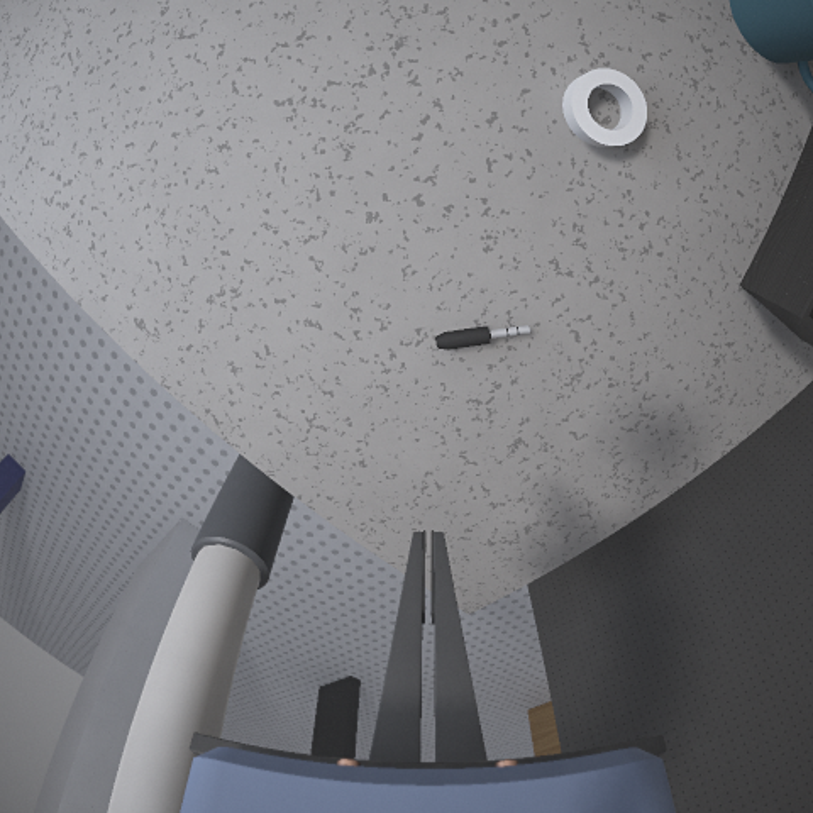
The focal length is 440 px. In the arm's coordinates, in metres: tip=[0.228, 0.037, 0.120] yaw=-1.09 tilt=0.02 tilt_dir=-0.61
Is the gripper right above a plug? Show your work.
Plug: at (476, 336)
Where the gripper would land: (423, 348)
Error right in the picture ≈ 0.037 m
Error up in the picture ≈ 0.015 m
Picture right, in the arm's axes = (cos(yaw), sin(yaw)) = (cos(-1.09), sin(-1.09)) = (0.462, -0.887)
Picture up, in the arm's axes = (-sin(yaw), cos(yaw)) = (0.887, 0.462)
Move = error right × picture right + error up × picture up = 0.037 × (0.462, -0.887) + 0.015 × (0.887, 0.462) = (0.030, -0.026) m
New position = tip + move = (0.228, 0.037) + (0.030, -0.026) = (0.258, 0.011) m
Length of the move = √(0.030² + (-0.026)²) = 0.040 m
Lined up (within 0.02 m)? 0.040 ≥ 0.02, so no
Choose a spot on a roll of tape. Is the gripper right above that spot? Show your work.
Roll of tape: at (624, 97)
Where the gripper would land: (423, 348)
Error right in the picture ≈ 0.129 m
Error up in the picture ≈ 0.190 m
Picture right, in the arm's axes = (cos(yaw), sin(yaw)) = (cos(-1.09), sin(-1.09)) = (0.462, -0.887)
Picture up, in the arm's axes = (-sin(yaw), cos(yaw)) = (0.887, 0.462)
Move = error right × picture right + error up × picture up = 0.129 × (0.462, -0.887) + 0.190 × (0.887, 0.462) = (0.228, -0.027) m
New position = tip + move = (0.228, 0.037) + (0.228, -0.027) = (0.456, 0.010) m
Length of the move = √(0.228² + (-0.027)²) = 0.230 m
Lined up (within 0.02 m)? 0.230 ≥ 0.02, so no
